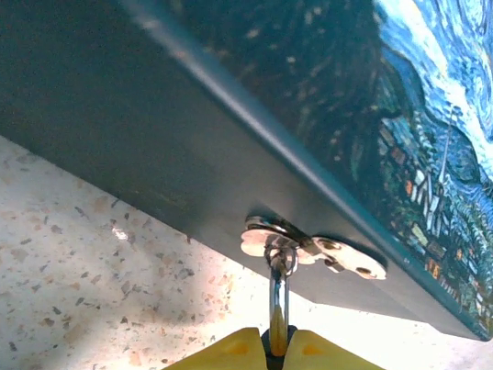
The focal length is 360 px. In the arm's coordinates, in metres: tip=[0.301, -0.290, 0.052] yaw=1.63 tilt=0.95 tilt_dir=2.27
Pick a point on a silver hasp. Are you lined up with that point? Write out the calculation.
Silver hasp: at (312, 252)
Going straight down, the gripper lands at: (185, 323)
Gap right in the image ≈ -0.005 m, after correcting for the viewing angle (in raw pixels, the point is right of the landing spot)
Gap up in the image ≈ 0.026 m
Image right, in the arm's axes = (cos(yaw), sin(yaw)) = (cos(1.63), sin(1.63)) = (-0.059, 0.998)
Image up, in the arm's axes = (-sin(yaw), cos(yaw)) = (-0.998, -0.059)
Move = gap right × image right + gap up × image up = -0.005 × (-0.059, 0.998) + 0.026 × (-0.998, -0.059) = (-0.026, -0.007) m
New position = tip + move = (0.301, -0.290) + (-0.026, -0.007) = (0.275, -0.297) m
Length of the move = √((-0.026)² + (-0.007)²) = 0.027 m
Lined up (within 0.02 m)? 0.027 ≥ 0.02, so no
